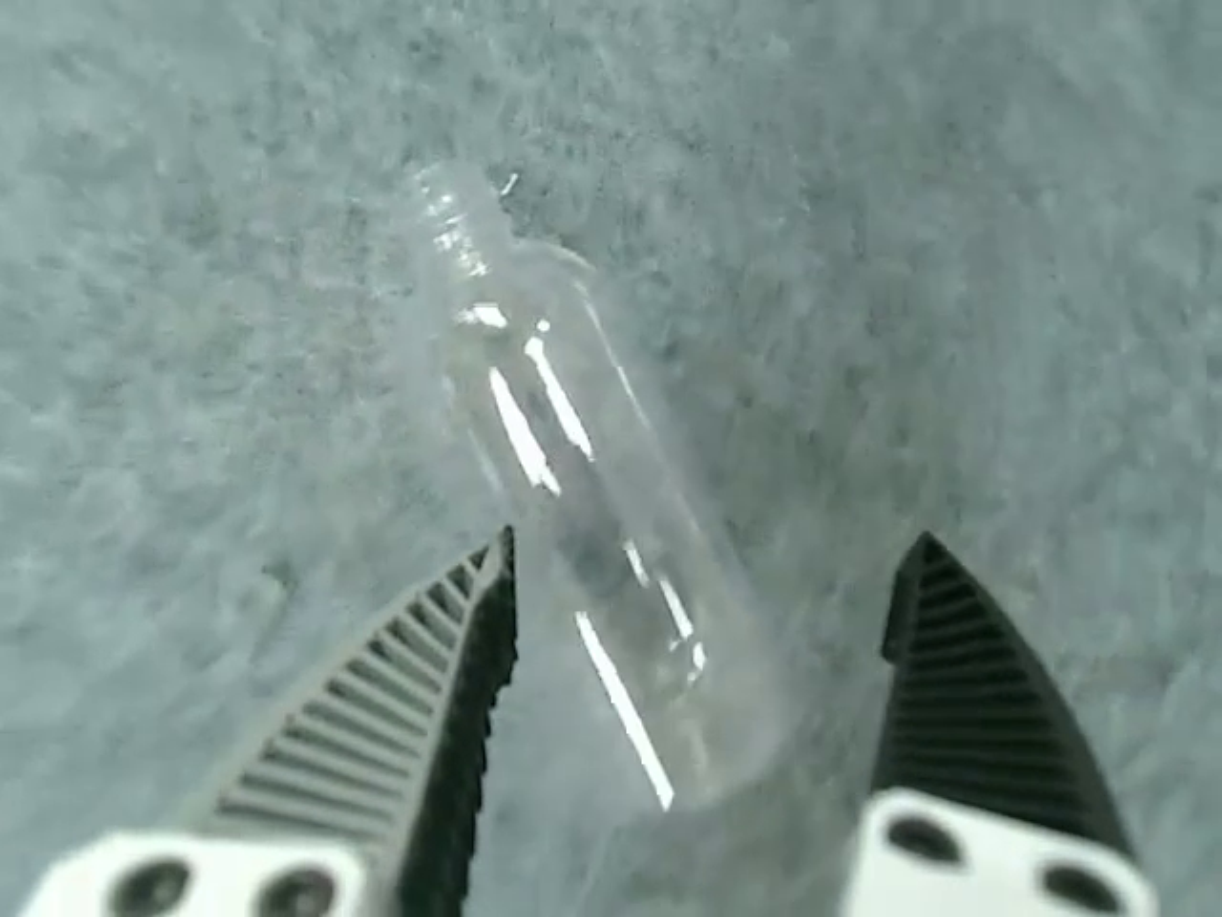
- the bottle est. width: 1.3 in
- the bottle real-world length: 5.3 in
